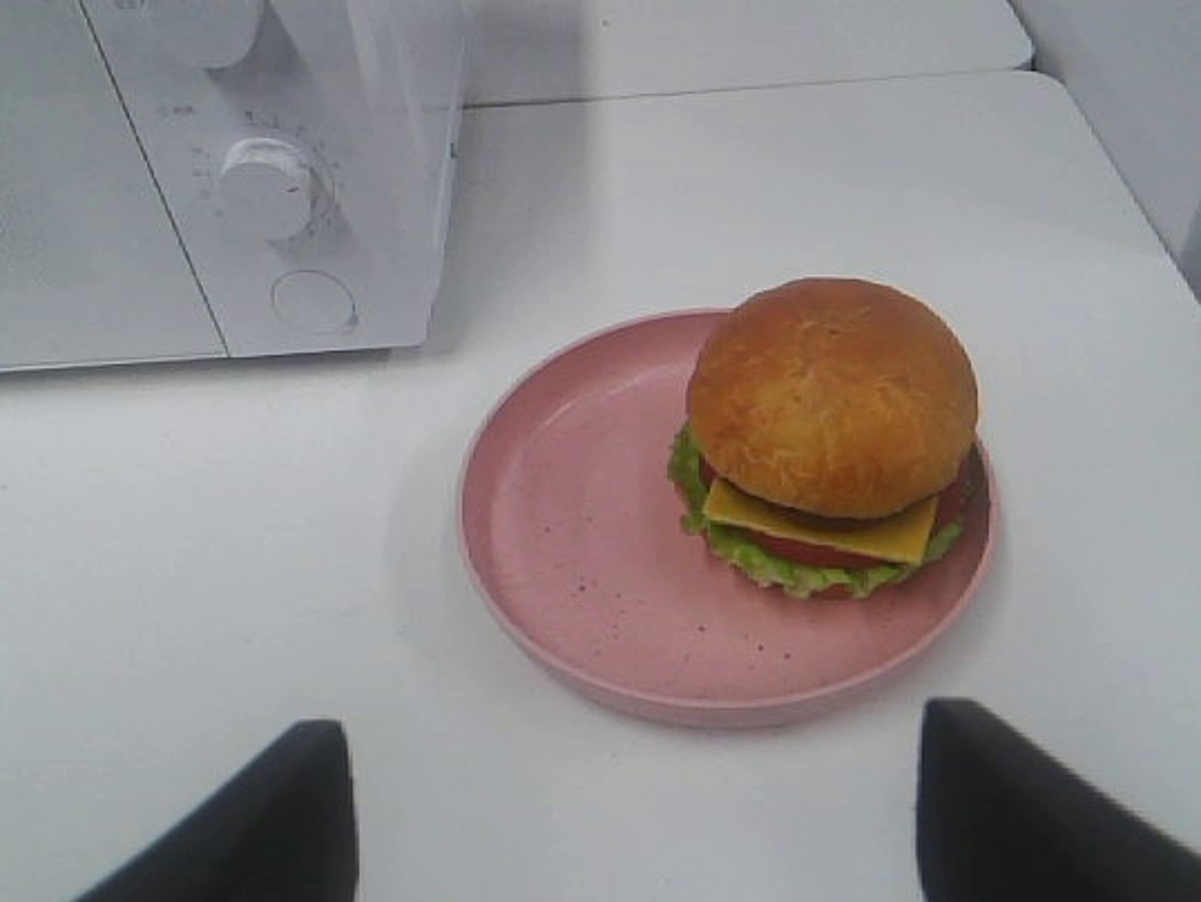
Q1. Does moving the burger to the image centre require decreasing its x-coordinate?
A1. Yes.

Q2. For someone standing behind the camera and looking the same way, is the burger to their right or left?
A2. Right.

